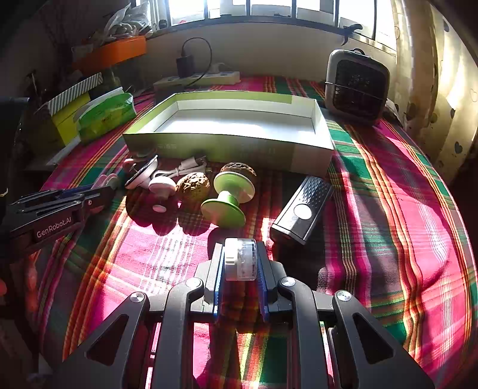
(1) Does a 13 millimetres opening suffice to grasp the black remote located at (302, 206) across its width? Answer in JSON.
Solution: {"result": false}
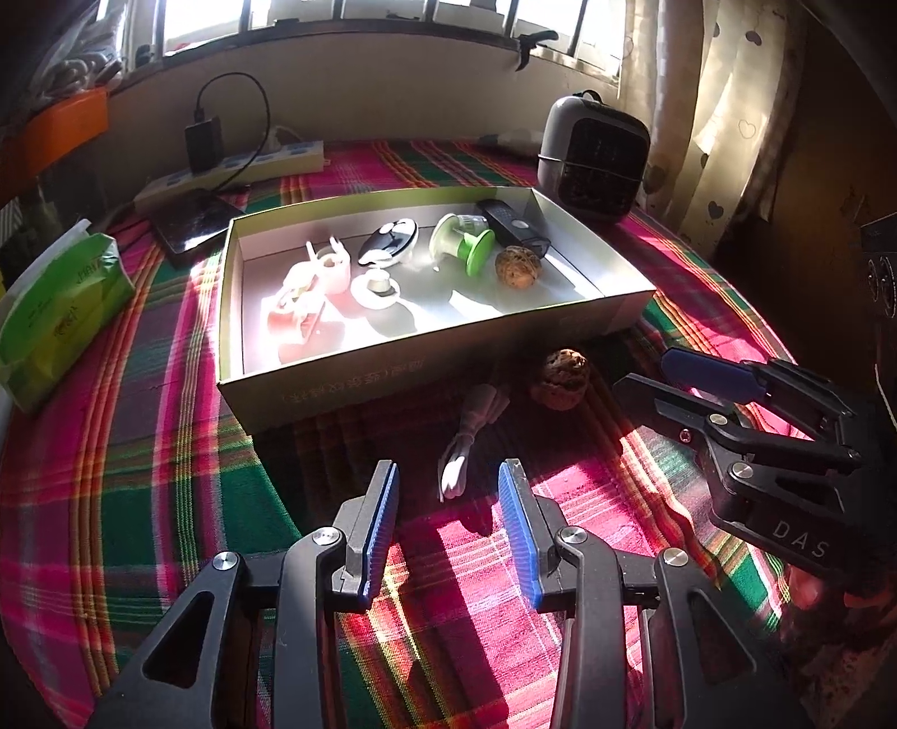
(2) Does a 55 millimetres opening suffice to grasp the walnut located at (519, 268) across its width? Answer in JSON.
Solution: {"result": true}
